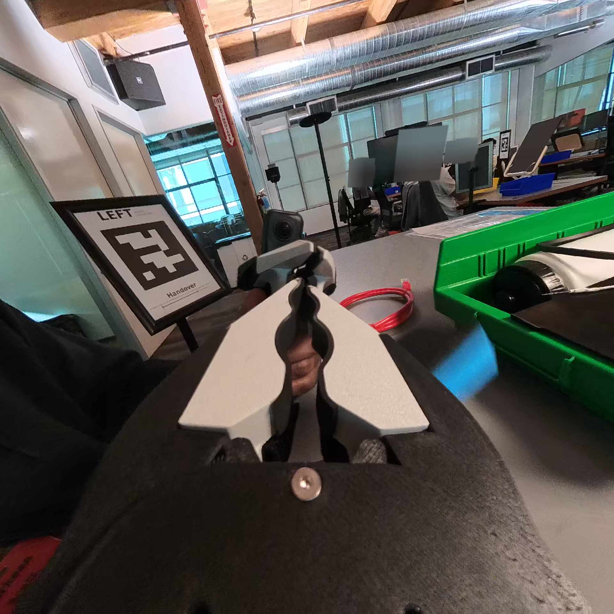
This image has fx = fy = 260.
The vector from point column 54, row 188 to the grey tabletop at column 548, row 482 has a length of 116.4 in.
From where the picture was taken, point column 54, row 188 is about 78.2 in away.
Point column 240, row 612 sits 1.5 in from the camera.
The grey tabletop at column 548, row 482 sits 5.7 in from the camera.
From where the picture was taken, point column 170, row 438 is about 2.4 in away.
